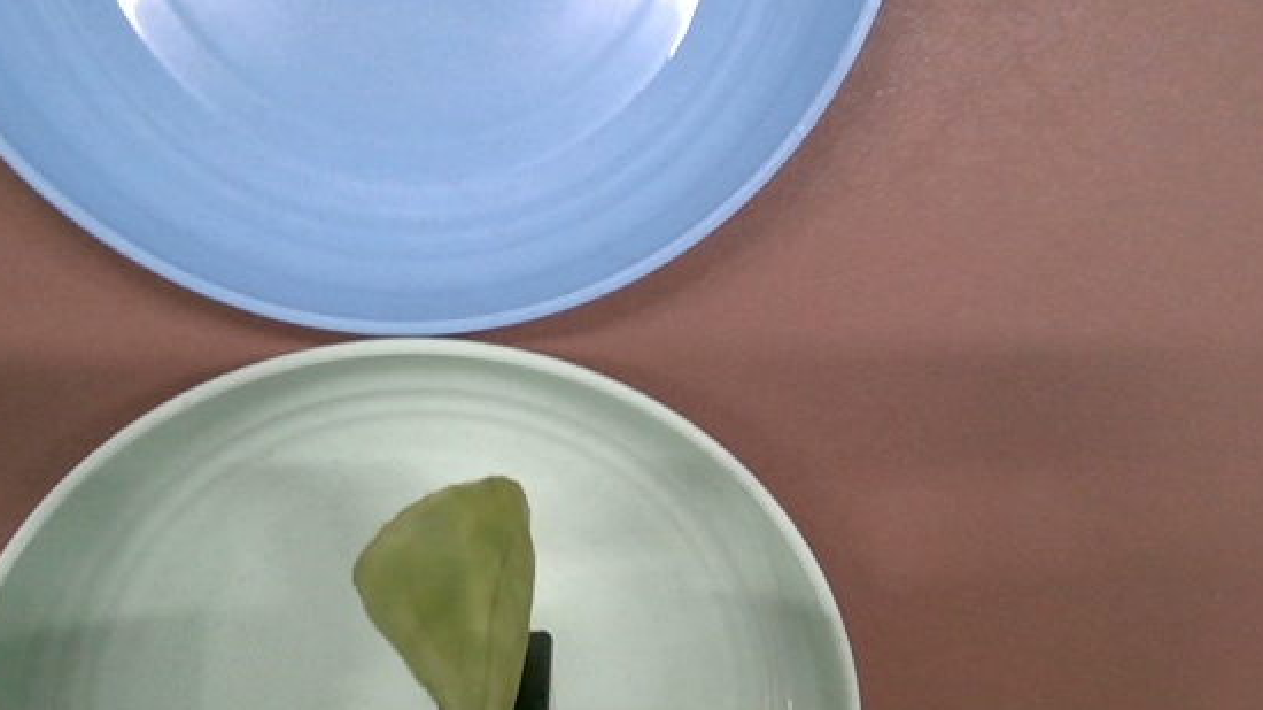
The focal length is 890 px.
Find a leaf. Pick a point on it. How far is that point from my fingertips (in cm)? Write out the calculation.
Where the fingertips would meet: at (505, 674), depth: about 16.4 cm
Leaf: at (444, 577), depth: about 13.3 cm
Forward = object depth - fingertip depth = 13.3 - 16.4 = -3.1 cm
Right of the fingertips: about -0.7 cm
Down from the fingertips: about -2.6 cm
Total distance = sqrt(forward^2 + right^2 + down^2) = sqrt((-3.1)^2 + (-0.7)^2 + (-2.6)^2) = 4.1 cm
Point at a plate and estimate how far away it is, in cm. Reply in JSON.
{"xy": [377, 65], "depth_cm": 18.8}
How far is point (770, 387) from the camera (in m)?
0.209
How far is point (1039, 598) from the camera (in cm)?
22.4
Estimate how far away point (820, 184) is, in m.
0.203
